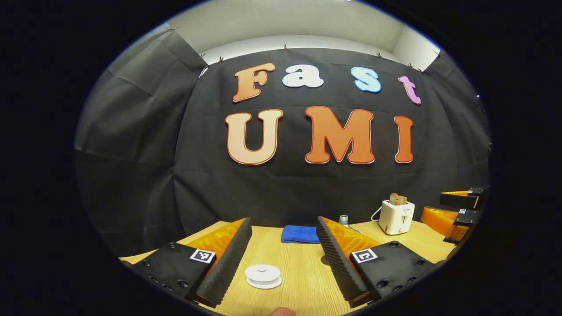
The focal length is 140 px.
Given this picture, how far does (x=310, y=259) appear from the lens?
1.175ft

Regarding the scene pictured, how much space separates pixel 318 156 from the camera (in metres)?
0.639

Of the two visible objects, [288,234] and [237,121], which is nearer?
[288,234]

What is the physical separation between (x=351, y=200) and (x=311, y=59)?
0.989 meters

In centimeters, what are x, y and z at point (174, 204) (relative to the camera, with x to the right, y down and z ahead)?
(-62.4, 29.1, 60.1)

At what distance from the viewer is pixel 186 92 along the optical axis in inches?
26.63

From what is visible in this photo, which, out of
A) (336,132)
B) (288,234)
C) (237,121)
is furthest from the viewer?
(237,121)

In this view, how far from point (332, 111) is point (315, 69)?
0.353 meters

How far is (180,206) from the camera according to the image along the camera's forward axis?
2.069 feet

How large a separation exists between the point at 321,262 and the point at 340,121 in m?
0.684

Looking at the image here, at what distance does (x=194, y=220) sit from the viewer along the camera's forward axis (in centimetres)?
64.5

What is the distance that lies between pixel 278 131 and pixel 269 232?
1.870 ft

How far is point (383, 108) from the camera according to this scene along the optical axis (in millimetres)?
580

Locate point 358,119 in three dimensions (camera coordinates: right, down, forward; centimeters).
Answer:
(38.7, -23.4, 60.5)

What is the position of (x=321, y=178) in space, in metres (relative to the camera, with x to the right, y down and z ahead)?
(0.188, 0.098, 0.637)

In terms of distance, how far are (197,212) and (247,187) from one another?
0.369 m

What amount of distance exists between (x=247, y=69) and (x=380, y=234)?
4.275ft

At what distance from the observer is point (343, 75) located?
0.634 meters

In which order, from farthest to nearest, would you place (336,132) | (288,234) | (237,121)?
1. (237,121)
2. (336,132)
3. (288,234)

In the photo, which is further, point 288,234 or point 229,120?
point 229,120

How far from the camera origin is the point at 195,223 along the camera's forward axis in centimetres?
64.4

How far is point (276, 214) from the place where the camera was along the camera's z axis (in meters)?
0.663
